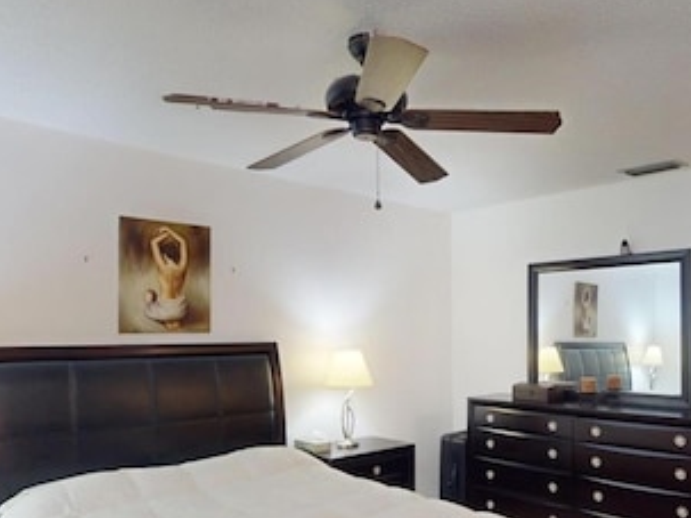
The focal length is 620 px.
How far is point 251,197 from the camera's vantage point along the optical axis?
4107 millimetres

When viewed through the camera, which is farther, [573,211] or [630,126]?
[573,211]

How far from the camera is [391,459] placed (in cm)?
391

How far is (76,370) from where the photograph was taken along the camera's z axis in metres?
3.33

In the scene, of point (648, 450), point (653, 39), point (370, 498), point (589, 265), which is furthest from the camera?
point (589, 265)

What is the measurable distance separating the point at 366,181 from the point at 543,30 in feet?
7.41

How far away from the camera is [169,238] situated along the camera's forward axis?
3.78m

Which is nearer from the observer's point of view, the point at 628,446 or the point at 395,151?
the point at 395,151

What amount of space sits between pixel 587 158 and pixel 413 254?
176 centimetres

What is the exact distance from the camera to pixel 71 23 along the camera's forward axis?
234cm

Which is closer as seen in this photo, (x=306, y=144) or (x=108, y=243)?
(x=306, y=144)

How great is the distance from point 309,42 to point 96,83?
3.38 feet

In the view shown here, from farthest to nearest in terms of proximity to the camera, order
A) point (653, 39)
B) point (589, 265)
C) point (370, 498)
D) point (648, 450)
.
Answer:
point (589, 265), point (648, 450), point (370, 498), point (653, 39)

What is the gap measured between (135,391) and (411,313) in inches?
85.7

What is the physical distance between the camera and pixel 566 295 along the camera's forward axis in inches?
169

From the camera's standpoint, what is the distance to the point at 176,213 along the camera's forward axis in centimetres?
383

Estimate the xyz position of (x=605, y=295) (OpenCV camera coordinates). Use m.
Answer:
(1.80, 0.25, 4.04)

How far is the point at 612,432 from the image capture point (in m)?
3.42

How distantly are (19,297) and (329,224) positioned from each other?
189cm

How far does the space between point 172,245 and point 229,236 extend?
0.35 m

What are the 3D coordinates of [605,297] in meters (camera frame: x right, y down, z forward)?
(1.80, 0.26, 4.04)

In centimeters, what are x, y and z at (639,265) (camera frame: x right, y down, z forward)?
(196, 4, 386)

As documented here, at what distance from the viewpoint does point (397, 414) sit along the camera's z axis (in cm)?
468
